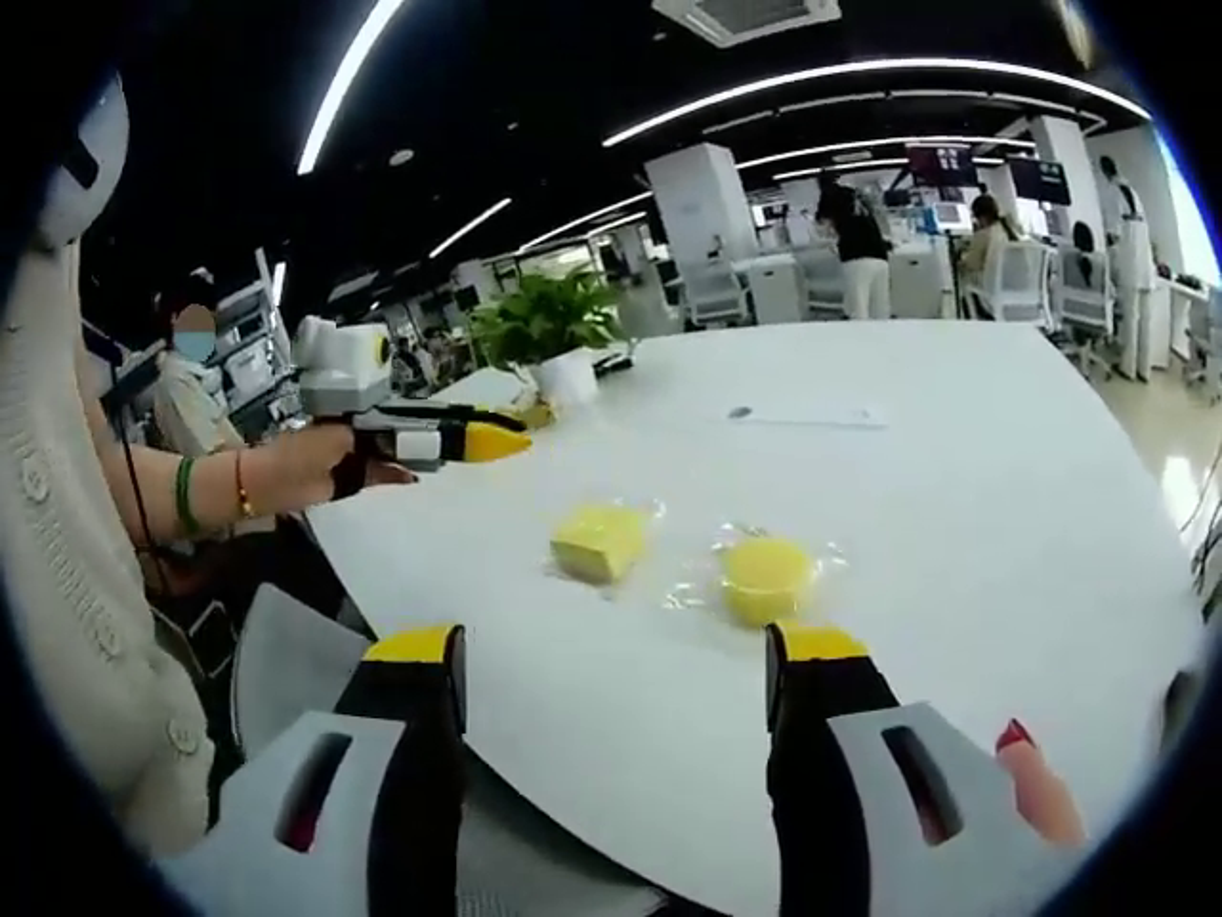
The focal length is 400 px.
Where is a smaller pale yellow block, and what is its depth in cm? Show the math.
Location: (600, 539)
Opposite edges: (555, 531), (640, 553)
Size in pixels = √((640 - 555)² + (553 - 531)²) = 88 px
Actual size ≈ 9.6 cm
Distance from the camera = focal length × actual size / size in pixels = 400 × 9.6 / 88 = 43.6 cm
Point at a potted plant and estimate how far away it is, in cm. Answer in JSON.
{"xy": [541, 329], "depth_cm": 77.1}
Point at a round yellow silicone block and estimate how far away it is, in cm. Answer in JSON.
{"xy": [766, 572], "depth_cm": 29.4}
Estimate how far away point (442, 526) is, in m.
0.621
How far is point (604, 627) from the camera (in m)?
0.347
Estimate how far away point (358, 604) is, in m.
0.480
